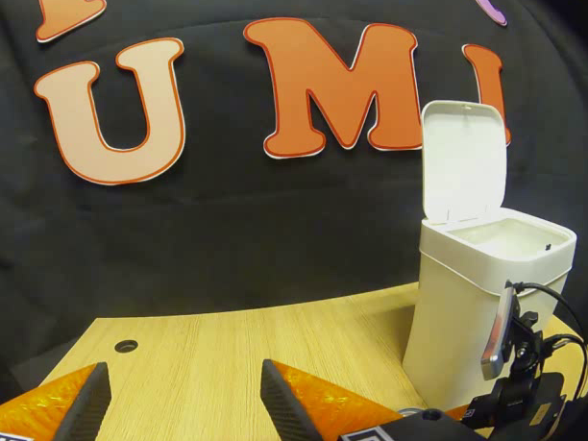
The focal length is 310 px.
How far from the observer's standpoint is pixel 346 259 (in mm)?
684

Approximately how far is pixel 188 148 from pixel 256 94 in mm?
175

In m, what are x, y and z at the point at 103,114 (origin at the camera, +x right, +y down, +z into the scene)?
(-0.346, -0.243, 0.476)

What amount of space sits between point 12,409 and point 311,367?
481 millimetres

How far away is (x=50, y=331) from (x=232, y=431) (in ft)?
1.71

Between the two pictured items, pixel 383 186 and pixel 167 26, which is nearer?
pixel 167 26

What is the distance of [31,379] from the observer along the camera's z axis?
0.41 metres

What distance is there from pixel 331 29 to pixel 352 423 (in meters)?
0.66

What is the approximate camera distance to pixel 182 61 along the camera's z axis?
480mm

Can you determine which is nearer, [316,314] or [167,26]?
[167,26]

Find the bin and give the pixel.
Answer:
(481,306)

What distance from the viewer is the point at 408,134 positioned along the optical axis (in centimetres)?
60.6

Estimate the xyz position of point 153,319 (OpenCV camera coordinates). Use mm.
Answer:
(-310, 262, 615)

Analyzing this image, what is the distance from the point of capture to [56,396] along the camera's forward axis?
0.07 metres

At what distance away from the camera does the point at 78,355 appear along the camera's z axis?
44.2 centimetres

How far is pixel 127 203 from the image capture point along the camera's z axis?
537 mm

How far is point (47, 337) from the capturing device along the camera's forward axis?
1.597ft
